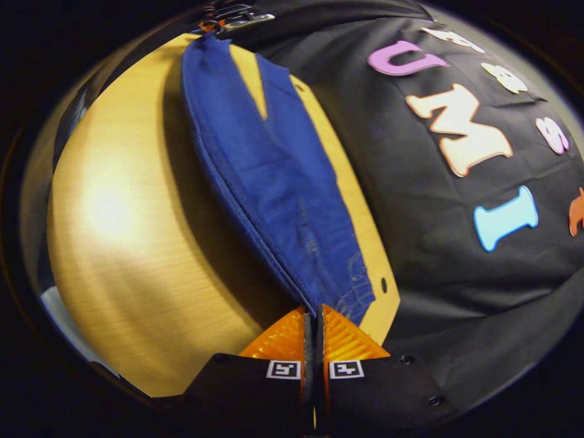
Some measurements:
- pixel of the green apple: green apple not found
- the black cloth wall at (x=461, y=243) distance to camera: 452 mm
